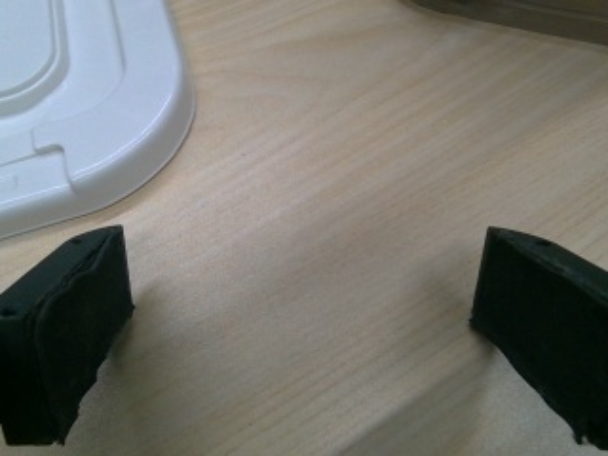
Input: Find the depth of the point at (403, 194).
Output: approx. 4.8 in
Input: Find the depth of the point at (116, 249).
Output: approx. 3.2 in
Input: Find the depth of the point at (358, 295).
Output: approx. 4.2 in
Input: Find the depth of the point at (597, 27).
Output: approx. 6.1 in
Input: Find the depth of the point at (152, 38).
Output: approx. 4.9 in
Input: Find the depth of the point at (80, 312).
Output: approx. 2.7 in
